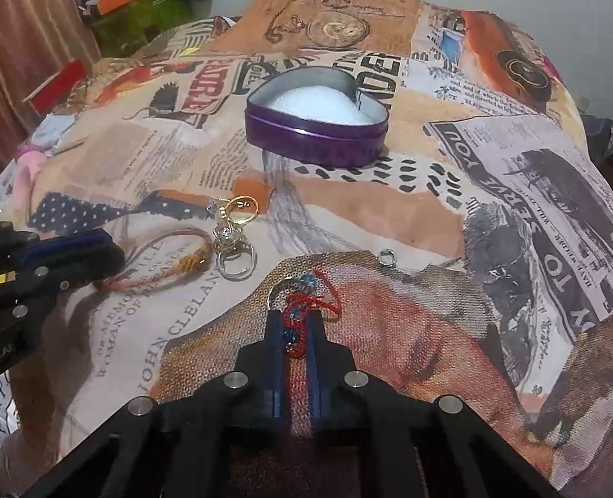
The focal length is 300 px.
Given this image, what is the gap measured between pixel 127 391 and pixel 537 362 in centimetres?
20.0

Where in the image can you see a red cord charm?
(298,310)

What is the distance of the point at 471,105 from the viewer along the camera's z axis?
0.836 feet

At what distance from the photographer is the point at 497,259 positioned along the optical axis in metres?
0.153

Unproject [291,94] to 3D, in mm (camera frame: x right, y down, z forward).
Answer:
(-10, -124, 223)

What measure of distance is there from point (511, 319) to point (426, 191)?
94 millimetres

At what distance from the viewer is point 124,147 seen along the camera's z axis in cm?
23.3

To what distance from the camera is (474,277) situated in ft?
0.488

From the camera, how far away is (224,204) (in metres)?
0.176

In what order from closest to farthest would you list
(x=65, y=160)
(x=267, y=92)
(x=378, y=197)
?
(x=378, y=197), (x=267, y=92), (x=65, y=160)

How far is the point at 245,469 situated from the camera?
0.080 meters

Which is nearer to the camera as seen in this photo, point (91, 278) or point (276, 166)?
point (91, 278)

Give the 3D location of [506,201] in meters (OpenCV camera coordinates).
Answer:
(0.139, -0.032, 0.176)

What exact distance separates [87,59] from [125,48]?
1.007 ft

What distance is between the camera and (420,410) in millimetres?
68

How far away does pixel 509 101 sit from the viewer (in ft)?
0.866

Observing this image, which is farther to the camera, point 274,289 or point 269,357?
point 274,289

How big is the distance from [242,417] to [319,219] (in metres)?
0.116
